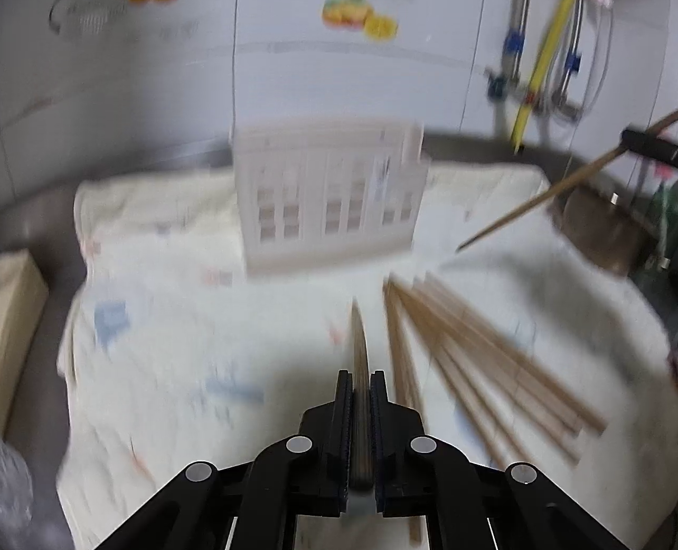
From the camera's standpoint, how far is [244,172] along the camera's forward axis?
248 millimetres

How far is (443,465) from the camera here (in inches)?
2.41

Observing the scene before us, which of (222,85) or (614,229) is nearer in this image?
(222,85)

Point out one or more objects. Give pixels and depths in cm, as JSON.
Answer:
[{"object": "cream utensil holder", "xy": [330, 198], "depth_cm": 28.6}, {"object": "quilted mat", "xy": [158, 359], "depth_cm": 23.6}]

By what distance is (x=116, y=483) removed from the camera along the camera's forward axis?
0.146m

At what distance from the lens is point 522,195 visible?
1.638 ft

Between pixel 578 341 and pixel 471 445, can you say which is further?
pixel 578 341

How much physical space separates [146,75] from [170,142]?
9.2 centimetres

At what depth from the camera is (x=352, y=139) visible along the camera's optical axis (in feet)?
0.831

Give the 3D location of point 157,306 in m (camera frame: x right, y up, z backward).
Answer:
(-0.176, -0.027, -0.278)

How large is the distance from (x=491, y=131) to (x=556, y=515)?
55.2 centimetres

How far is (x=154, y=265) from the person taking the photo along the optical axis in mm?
315

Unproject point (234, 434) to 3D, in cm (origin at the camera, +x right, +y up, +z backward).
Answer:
(-7.3, -10.7, -19.5)

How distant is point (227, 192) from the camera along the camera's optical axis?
343 mm

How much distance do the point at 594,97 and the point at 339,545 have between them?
2.580 feet

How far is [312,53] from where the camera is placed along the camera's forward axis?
318 mm

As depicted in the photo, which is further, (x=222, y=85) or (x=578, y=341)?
(x=222, y=85)

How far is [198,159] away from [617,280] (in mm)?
597
